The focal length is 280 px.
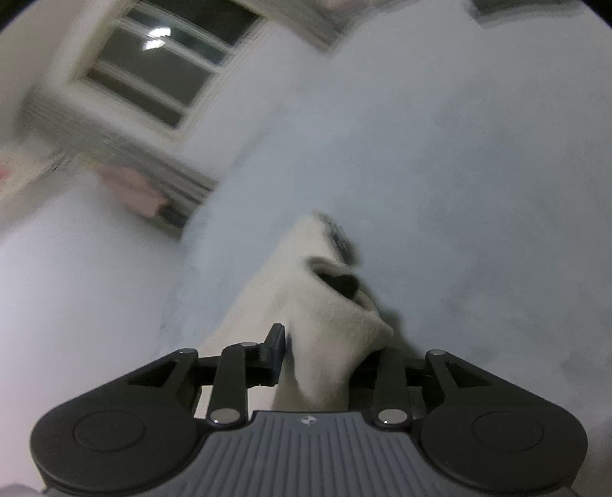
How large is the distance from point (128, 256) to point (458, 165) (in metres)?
2.177

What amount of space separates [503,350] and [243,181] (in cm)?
89.0

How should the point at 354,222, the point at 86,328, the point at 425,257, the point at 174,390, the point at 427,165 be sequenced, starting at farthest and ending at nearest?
the point at 86,328, the point at 354,222, the point at 427,165, the point at 425,257, the point at 174,390

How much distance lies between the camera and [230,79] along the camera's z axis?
1869 millimetres

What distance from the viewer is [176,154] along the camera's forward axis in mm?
2103

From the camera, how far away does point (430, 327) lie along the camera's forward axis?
133 millimetres

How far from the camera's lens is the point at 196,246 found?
106.8 centimetres

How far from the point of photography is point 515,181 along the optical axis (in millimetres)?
121

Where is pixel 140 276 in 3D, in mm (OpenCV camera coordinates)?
(-1193, 100, 1765)

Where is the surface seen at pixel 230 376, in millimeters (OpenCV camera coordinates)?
(-22, 33, 75)

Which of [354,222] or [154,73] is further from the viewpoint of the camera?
[154,73]

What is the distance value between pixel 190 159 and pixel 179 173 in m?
0.166

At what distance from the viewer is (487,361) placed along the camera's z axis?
100 mm

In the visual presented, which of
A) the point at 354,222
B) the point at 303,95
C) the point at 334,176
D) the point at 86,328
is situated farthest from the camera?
the point at 86,328

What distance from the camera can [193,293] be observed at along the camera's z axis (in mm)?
689

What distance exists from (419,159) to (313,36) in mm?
2174

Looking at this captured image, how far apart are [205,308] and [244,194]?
0.347 meters

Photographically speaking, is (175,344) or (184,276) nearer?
(175,344)

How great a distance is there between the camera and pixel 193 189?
7.101ft

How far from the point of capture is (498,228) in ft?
0.402

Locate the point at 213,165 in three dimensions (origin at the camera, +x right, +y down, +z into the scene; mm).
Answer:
(-805, -822, 2217)

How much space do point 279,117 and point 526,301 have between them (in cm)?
109.6

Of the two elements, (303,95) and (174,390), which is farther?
(303,95)
